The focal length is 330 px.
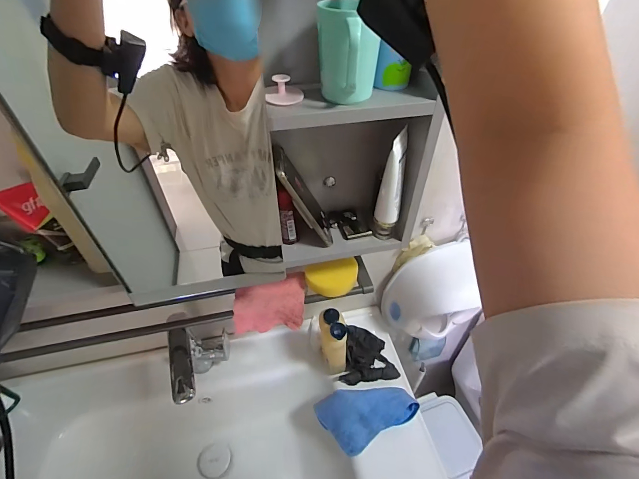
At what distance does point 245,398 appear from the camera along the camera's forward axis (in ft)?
2.851

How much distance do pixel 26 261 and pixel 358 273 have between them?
0.524 meters

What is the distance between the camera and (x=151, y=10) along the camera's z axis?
1.985ft

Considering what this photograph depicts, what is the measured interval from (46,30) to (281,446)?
90.9cm

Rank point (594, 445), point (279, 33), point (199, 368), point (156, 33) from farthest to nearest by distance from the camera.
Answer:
point (199, 368)
point (156, 33)
point (279, 33)
point (594, 445)

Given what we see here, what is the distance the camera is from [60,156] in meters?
1.017

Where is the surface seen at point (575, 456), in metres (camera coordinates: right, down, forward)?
(0.105, 0.089, 0.134)

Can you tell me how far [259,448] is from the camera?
2.699 ft

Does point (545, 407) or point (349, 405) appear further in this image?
point (349, 405)

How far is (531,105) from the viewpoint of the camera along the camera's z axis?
5.72 inches

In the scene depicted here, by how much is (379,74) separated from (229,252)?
0.733 m

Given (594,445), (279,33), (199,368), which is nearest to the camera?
(594,445)

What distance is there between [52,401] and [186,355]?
0.437m

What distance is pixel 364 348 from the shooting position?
0.813 meters

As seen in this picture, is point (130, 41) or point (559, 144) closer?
point (559, 144)

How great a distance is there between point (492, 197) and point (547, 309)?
58 millimetres

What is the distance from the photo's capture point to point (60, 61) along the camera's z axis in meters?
0.412

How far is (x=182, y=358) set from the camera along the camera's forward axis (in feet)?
1.931

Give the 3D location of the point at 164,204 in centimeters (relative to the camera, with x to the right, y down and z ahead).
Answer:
(-110.5, -24.8, 231.6)

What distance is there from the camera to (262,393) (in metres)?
0.868

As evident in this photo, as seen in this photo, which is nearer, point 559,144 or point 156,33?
point 559,144

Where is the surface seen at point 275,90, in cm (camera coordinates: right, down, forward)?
(-5.1, -17.4, 38.0)

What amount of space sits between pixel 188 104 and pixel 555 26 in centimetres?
65.8
